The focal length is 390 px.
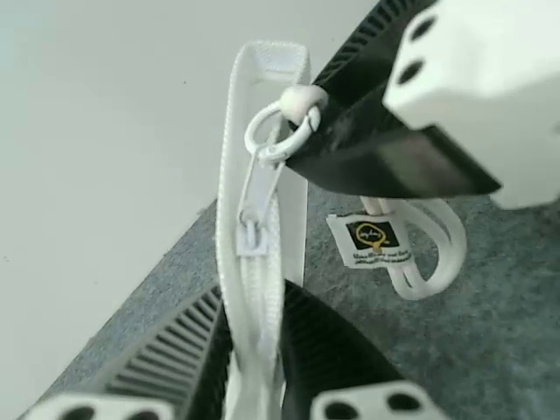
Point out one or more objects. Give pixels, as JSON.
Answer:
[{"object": "label tag", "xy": [372, 241]}]

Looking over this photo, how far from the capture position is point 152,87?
16.96 inches

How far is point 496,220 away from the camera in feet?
0.816

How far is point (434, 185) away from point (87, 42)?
0.405 meters

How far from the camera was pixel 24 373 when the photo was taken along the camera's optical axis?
1.422ft

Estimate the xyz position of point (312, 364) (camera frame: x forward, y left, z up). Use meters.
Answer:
(0.088, -0.008, -0.034)

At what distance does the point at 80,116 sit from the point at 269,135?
345 millimetres

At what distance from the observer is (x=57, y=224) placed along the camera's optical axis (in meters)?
0.416

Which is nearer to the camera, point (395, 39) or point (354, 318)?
point (395, 39)

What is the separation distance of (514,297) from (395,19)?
17.5 cm

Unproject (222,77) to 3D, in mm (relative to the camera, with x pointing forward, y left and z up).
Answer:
(468, 66, 157)

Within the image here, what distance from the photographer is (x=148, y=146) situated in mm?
446

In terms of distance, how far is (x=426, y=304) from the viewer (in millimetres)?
240

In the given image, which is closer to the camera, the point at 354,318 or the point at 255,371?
the point at 255,371

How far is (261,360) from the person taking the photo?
10.5 centimetres

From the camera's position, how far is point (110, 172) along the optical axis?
0.431 meters

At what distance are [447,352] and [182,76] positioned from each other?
37.8 cm

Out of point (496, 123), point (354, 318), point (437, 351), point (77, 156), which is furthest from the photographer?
point (77, 156)
